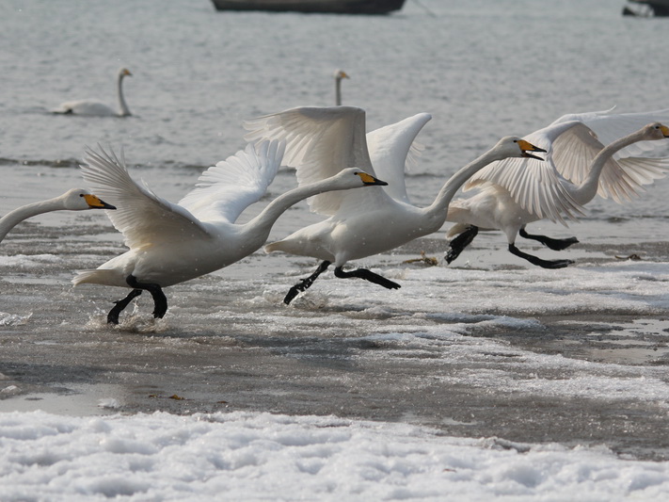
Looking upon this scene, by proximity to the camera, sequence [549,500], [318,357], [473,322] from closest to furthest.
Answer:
[549,500], [318,357], [473,322]

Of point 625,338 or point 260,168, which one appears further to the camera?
point 260,168

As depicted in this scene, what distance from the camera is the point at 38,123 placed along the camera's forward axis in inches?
1791

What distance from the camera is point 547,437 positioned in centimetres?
1103

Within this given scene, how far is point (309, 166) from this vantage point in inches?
741

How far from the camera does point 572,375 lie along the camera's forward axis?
1352cm

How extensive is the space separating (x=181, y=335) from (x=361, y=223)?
307 centimetres

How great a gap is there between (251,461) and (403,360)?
4.24 meters

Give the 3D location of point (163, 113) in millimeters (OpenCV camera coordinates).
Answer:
(-3562, -2858, 51172)

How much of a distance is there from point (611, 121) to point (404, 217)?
25.0ft

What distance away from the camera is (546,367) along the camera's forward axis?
45.6ft

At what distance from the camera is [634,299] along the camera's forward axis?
18.5m

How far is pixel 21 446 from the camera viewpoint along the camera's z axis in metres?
9.83

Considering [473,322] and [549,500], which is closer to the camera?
[549,500]

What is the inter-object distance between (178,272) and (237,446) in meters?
5.30

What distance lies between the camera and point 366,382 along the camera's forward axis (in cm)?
1291

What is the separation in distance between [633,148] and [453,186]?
25.5 feet

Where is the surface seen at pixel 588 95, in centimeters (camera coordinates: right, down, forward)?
(656, -401, 6347)

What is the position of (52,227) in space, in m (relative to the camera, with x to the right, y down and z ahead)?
(-2.67, -0.22, 23.29)

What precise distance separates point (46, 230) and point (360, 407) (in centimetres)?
1146

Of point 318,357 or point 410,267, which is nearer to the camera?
point 318,357

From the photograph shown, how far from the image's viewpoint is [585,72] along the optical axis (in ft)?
259

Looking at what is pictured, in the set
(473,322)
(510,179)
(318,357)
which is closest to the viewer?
(318,357)
